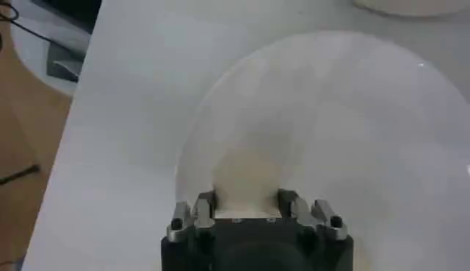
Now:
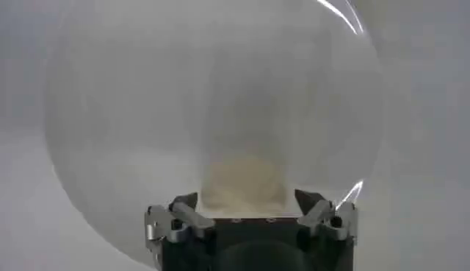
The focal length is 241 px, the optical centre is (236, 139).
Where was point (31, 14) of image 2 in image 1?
[188, 73]
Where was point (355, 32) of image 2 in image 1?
out of view
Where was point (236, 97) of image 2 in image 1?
[342, 182]
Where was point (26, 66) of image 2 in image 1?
[172, 114]
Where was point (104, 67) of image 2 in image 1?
[236, 131]
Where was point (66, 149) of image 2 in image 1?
[188, 194]
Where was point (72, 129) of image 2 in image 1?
[197, 178]
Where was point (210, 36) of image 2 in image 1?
[332, 123]
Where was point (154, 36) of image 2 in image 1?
[284, 113]
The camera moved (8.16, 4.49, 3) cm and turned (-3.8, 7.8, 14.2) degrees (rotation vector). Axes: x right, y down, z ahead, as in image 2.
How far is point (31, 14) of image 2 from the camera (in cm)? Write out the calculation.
In image 1: (188, 73)
Lens distortion: small
Corrected for the turn = (188, 73) rotated by (3.8, -7.8, -14.2) degrees = (134, 71)
Disparity in x = 134 - 31 = 103 px
Pixels from centre = 134 - 236 = -102 px
Depth = (focal length * move right - pixels from centre * move ahead) / disparity = (241 * 8.16 - (-102) * 3) / 103 = (1966.56 - (-306)) / 103 = 2272.56 / 103 = 22.1 cm
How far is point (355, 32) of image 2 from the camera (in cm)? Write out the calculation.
In image 1: out of view, so can't triangulate
Depth ≈ 23.1 cm
